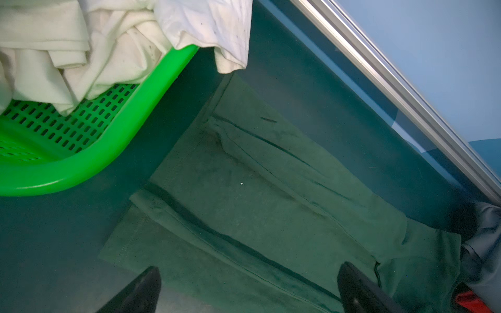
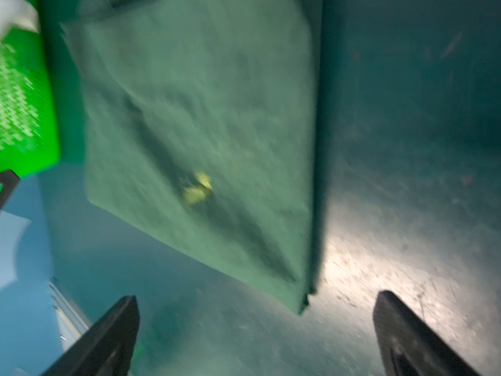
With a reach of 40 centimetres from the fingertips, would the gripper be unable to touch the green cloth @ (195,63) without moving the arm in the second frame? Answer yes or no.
No.
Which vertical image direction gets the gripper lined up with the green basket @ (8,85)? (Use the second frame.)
Up.
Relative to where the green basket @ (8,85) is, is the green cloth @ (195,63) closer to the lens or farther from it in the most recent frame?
Closer.
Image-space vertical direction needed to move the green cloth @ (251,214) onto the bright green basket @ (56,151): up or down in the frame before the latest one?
Up.
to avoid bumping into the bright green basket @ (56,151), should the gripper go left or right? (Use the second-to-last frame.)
Right.
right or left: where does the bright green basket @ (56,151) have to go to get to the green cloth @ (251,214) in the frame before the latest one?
Right.
